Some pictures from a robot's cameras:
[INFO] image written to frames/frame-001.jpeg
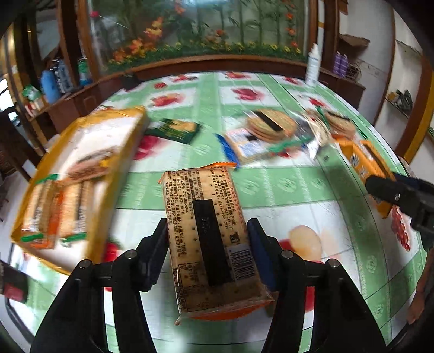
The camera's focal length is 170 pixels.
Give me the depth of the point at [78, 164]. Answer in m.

approx. 0.186 m

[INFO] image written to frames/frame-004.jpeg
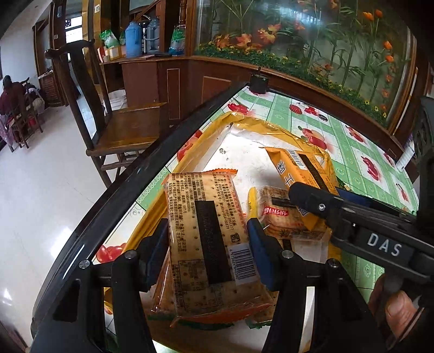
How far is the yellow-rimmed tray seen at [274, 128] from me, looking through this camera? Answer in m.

approx. 0.243 m

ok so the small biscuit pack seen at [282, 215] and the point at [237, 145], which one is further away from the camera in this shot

the point at [237, 145]

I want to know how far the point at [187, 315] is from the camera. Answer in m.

approx. 0.070 m

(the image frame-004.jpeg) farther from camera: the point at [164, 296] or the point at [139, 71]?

the point at [139, 71]

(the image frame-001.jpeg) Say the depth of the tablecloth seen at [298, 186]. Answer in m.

approx. 0.181 m

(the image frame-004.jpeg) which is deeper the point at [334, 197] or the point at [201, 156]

the point at [201, 156]

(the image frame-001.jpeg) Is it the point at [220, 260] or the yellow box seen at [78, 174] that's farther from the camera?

the yellow box seen at [78, 174]

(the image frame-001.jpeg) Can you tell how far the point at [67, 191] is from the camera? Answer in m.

approx. 0.174 m

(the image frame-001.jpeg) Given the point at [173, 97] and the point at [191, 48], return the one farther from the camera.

the point at [191, 48]

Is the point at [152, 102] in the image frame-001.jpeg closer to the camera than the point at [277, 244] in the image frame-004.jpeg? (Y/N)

N

